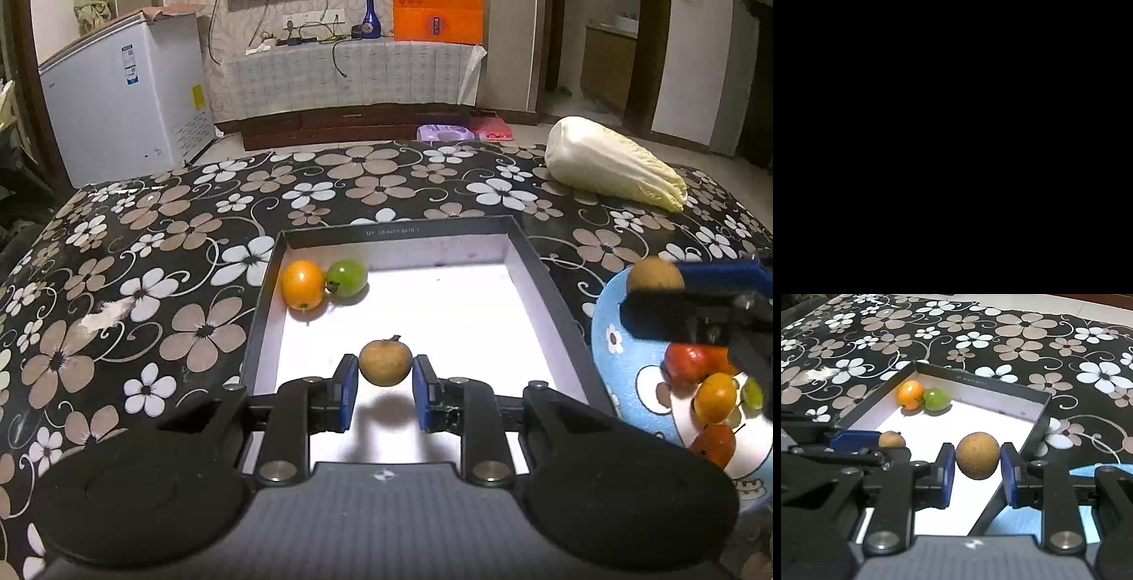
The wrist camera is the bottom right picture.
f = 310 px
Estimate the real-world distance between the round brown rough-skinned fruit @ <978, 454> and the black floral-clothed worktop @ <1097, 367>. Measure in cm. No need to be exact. The distance is about 31 centimeters.
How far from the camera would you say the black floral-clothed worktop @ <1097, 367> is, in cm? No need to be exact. Somewhere near 38 centimeters.
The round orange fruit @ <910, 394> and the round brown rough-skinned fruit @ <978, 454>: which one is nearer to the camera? The nearer one is the round brown rough-skinned fruit.
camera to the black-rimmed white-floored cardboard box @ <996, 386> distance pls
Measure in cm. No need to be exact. Looks like 32 centimeters.
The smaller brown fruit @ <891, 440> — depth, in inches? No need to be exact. The depth is 10 inches.
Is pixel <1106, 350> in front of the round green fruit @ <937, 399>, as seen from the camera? no
